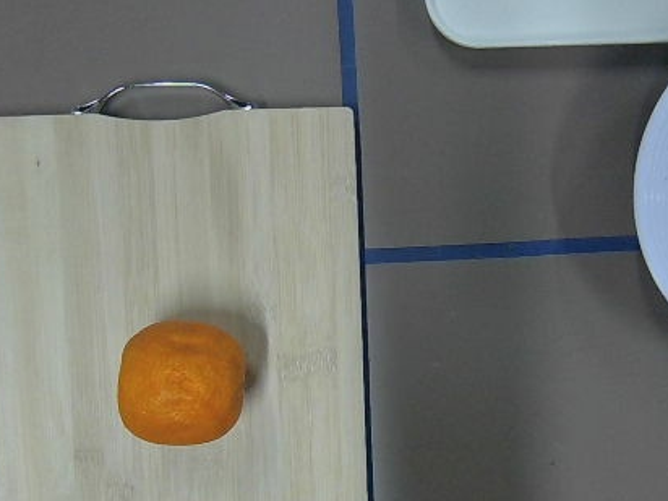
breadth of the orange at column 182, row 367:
7.1 centimeters.
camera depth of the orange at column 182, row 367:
43.0 centimeters.
